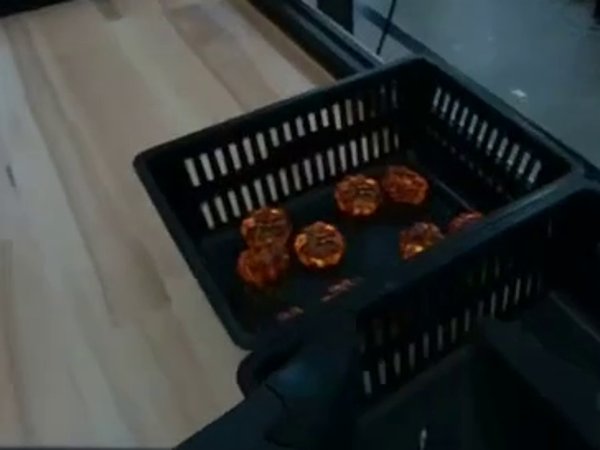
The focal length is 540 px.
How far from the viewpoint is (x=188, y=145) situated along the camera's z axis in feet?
0.778

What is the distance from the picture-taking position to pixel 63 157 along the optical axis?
0.321 meters

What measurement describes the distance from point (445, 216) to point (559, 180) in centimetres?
6.8

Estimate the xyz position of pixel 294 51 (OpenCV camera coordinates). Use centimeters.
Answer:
(-0.3, -12.0, 38.0)

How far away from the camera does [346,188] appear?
268 millimetres

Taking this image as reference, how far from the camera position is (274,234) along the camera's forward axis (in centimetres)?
25.2

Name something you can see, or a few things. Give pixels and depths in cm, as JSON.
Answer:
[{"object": "orange bin", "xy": [342, 231], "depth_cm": 26.0}]

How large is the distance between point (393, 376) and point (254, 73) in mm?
239

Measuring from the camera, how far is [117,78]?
374 mm

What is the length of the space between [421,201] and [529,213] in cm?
8.0

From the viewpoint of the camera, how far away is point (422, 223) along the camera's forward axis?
24.2 centimetres

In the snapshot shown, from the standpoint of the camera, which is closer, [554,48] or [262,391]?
[262,391]

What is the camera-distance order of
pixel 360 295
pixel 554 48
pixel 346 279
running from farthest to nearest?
pixel 554 48 → pixel 346 279 → pixel 360 295

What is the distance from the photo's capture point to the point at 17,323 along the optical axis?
0.804ft

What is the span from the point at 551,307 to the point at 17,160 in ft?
0.962

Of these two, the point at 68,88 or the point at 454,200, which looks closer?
the point at 454,200

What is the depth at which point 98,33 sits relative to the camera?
41.7cm

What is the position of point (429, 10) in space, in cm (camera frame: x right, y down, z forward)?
(51.9, -85.4, 212.4)
